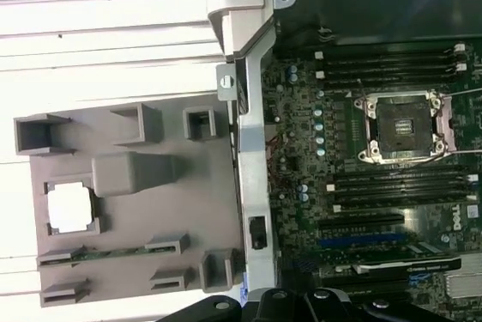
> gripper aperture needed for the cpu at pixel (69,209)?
Approximately 1.8 inches
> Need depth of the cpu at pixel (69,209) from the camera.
Approximately 13.7 inches
